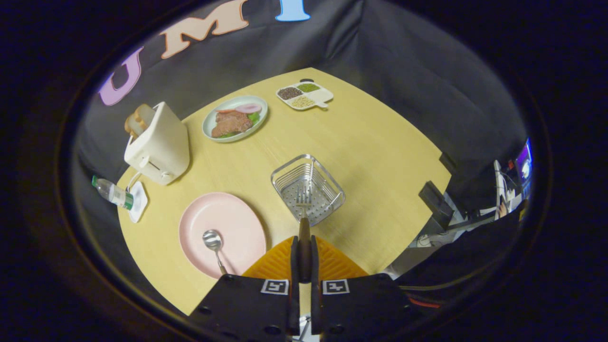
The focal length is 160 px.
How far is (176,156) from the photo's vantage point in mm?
264

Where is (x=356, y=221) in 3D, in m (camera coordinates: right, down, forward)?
(0.097, 0.100, 0.286)

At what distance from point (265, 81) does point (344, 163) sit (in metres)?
0.525

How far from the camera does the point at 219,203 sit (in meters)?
0.279

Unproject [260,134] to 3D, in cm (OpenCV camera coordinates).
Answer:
(-12.3, -13.0, 37.9)

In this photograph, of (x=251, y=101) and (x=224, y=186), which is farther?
(x=251, y=101)

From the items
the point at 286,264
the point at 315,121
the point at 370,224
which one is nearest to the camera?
the point at 286,264

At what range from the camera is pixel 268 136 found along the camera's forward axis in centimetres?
37.6

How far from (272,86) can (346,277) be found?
2.143 feet

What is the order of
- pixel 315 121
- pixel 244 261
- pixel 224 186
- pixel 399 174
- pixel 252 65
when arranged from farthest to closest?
pixel 252 65 > pixel 315 121 > pixel 399 174 > pixel 224 186 > pixel 244 261

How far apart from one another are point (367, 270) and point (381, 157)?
29.8 centimetres

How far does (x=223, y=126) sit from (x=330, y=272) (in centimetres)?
41.6

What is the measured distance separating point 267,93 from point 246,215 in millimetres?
476

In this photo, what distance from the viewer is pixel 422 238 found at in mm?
911

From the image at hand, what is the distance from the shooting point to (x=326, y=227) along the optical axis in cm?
28.2

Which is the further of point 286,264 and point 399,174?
point 399,174

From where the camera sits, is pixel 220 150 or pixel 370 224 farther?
pixel 220 150

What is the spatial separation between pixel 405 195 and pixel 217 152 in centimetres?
47.8

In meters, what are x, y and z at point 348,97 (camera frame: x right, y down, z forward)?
(0.151, -0.334, 0.479)

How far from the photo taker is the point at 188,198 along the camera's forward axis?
0.938ft

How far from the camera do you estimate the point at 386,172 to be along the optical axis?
338mm

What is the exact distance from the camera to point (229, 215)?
274 mm

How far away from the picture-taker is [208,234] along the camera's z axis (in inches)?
9.68
